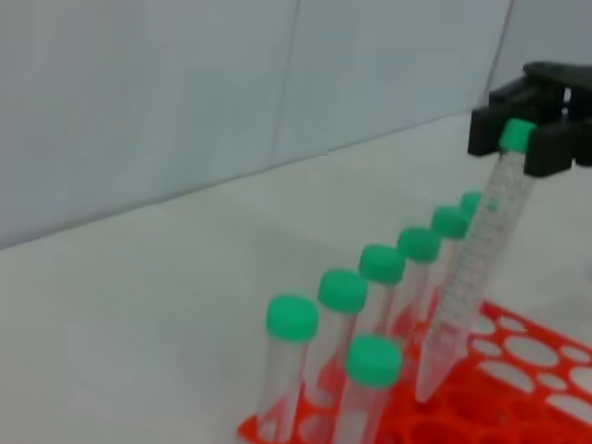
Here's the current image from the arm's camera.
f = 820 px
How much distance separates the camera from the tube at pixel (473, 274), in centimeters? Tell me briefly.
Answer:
The range from the camera to the tube at pixel (473, 274) is 37.9 centimeters.
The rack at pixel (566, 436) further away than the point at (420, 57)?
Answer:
No
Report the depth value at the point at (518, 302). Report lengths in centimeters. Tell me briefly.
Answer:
The z-distance from the camera to the point at (518, 302) is 61.1 centimeters.
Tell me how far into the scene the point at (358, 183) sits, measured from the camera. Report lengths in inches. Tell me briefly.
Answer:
In camera coordinates, the point at (358, 183) has a depth of 29.8 inches.
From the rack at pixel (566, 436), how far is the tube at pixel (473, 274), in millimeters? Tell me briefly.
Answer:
Between the rack at pixel (566, 436) and the tube at pixel (473, 274), the distance is 89 millimeters.
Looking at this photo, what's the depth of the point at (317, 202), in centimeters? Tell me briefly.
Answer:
From the viewpoint of this photo, the point at (317, 202) is 70.4 centimeters away.
